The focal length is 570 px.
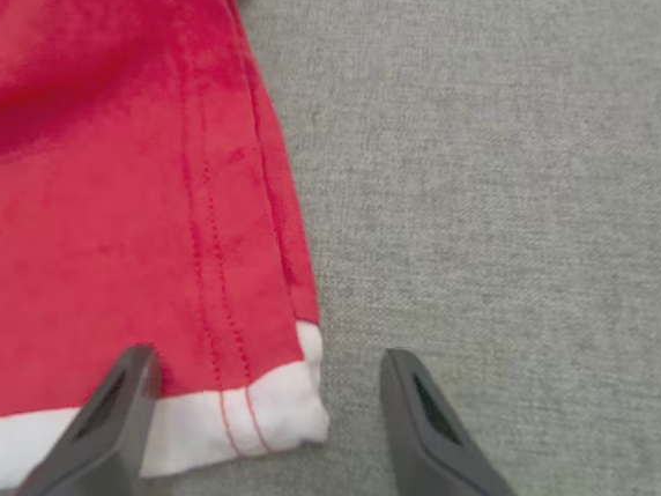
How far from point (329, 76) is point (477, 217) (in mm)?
58

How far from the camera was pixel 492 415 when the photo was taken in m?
0.105

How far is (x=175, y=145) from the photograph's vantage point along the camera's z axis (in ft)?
0.424

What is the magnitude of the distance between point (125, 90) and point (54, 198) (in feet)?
0.109

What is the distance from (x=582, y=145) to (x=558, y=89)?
2.0 centimetres

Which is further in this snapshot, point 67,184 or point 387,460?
point 67,184

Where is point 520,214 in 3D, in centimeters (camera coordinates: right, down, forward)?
(4.0, -0.7, 12.9)

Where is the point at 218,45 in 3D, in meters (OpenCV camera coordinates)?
(-0.027, -0.049, 0.138)

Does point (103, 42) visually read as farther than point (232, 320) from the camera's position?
Yes

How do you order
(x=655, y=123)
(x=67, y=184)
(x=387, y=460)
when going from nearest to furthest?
(x=387, y=460) < (x=67, y=184) < (x=655, y=123)

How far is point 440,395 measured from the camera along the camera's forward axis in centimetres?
9.2

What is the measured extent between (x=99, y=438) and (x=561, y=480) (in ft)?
0.249

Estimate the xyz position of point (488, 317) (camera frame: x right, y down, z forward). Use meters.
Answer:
(0.030, 0.014, 0.115)

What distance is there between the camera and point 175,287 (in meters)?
0.111

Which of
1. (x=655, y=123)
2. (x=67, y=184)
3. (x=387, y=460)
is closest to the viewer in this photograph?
(x=387, y=460)

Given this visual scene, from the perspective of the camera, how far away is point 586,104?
14.9 centimetres

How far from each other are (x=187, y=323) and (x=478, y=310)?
5.7cm

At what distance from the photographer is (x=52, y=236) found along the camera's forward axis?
11.3 centimetres

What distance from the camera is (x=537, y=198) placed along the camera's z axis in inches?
5.18

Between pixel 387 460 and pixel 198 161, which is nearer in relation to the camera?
pixel 387 460

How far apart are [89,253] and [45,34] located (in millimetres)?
52

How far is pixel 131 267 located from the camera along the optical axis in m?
0.112

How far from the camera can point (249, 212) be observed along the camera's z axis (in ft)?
0.393
